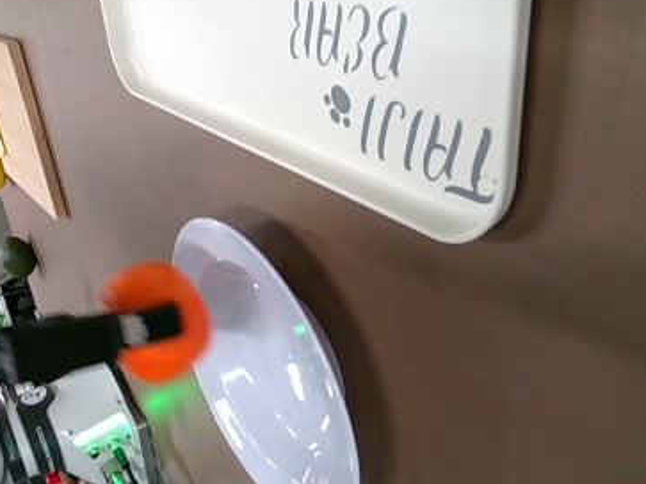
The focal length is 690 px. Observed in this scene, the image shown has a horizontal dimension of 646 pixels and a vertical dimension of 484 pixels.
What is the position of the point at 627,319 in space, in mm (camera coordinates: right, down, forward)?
(101, 26, 241)

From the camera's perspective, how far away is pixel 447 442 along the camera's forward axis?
350 millimetres

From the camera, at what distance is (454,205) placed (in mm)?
286

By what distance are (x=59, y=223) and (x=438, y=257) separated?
809 millimetres

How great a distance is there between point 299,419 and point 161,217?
23.2cm

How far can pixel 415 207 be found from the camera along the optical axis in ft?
0.988

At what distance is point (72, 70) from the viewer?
677 mm

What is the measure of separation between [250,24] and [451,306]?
18.1 centimetres

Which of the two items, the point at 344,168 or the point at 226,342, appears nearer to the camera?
the point at 344,168

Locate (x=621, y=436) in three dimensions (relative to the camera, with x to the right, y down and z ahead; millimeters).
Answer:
(107, 71, 258)

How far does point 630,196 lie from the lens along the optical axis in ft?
0.738

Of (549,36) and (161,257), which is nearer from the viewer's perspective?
(549,36)

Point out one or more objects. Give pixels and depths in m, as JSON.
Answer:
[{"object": "orange", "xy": [191, 319], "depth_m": 0.440}, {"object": "plate", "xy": [271, 385], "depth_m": 0.487}]

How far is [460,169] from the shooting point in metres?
0.278

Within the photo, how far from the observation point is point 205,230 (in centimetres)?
43.0

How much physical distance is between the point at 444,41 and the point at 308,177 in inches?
4.28

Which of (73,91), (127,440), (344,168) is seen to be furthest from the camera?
(127,440)

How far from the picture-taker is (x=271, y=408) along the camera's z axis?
1.624 feet
